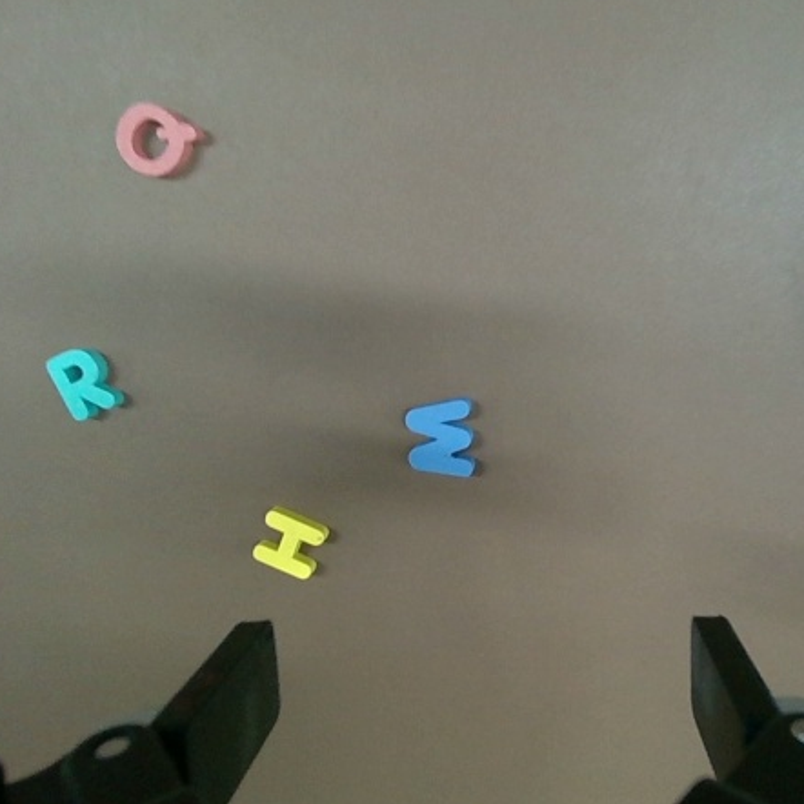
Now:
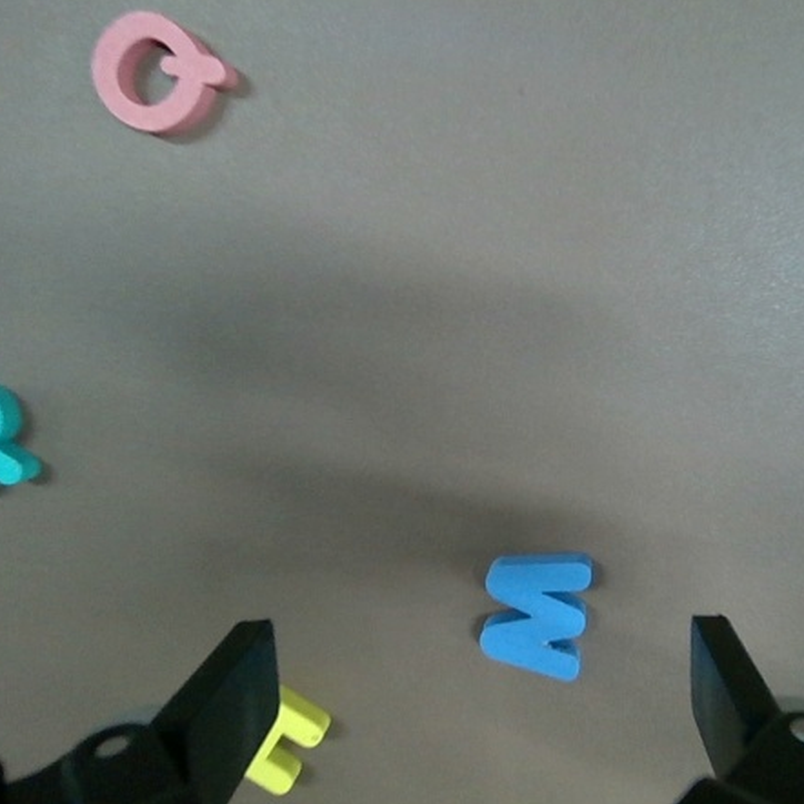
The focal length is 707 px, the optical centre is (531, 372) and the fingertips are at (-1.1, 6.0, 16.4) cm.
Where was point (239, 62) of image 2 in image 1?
[203, 124]
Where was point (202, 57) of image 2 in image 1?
[181, 125]
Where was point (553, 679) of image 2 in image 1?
[458, 477]
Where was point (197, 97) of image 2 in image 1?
[182, 150]
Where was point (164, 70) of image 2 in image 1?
[159, 136]
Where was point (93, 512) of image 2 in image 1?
[161, 420]
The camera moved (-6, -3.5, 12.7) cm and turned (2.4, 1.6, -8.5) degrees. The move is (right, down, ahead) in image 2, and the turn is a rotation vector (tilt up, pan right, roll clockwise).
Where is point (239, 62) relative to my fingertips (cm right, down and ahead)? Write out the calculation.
Match in image 1: (203, 124)
Lens distortion: small
With the camera's turn undone = (203, 124) rotated by (-2.4, -1.6, 8.5) degrees = (222, 107)
Parallax in y = 107 - 62 = 45 px
Pixels from centre = 107 - 372 = -265 px
Depth = (focal length × move down - pixels from centre × move ahead) / parallax = (707 × (-3.5) - (-265) × 12.7) / 45 = (-2474.5 - (-3365.5)) / 45 = 891 / 45 = 19.8 cm
Right of the camera ≈ -8.3 cm
Down from the camera ≈ -8.8 cm
Offset = (right, down, depth) - fingertips = (-8.3, -8.8, 19.8) - (-1.1, 6.0, 16.4) = (-7.2, -14.8, 3.4) cm
Would closing now pinch that exact spot? no
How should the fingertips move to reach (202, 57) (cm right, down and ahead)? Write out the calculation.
Match in image 1: (181, 125)
Lens distortion: small
With the camera's turn undone = (181, 125) rotated by (-2.4, -1.6, 8.5) degrees = (200, 105)
Parallax in y = 105 - 57 = 48 px
Pixels from centre = 105 - 372 = -267 px
Depth = (focal length × move down - pixels from centre × move ahead) / parallax = (707 × (-3.5) - (-267) × 12.7) / 48 = (-2474.5 - (-3390.9)) / 48 = 916.4 / 48 = 19.1 cm
Right of the camera ≈ -9.0 cm
Down from the camera ≈ -8.7 cm
Offset = (right, down, depth) - fingertips = (-9.0, -8.7, 19.1) - (-1.1, 6.0, 16.4) = (-7.9, -14.7, 2.7) cm
Would closing now pinch that exact spot? no
